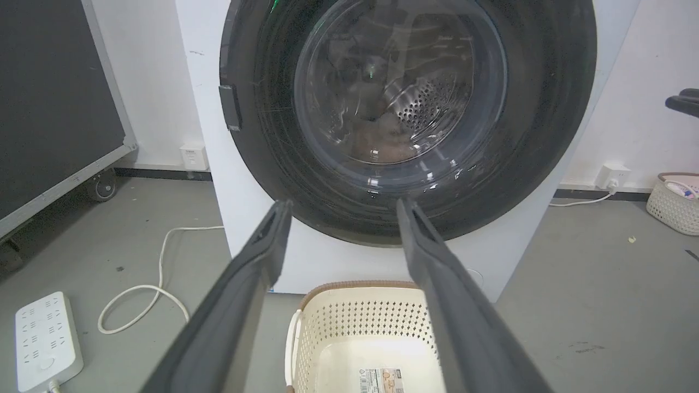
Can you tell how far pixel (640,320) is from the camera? 618mm
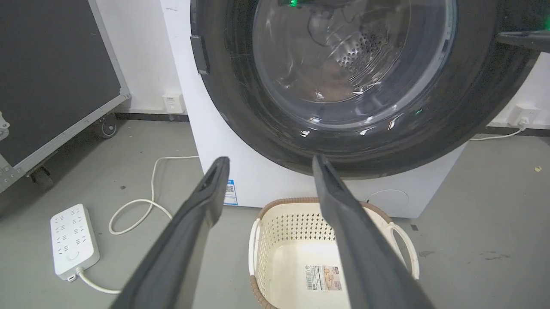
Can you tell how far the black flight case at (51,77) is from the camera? 688mm
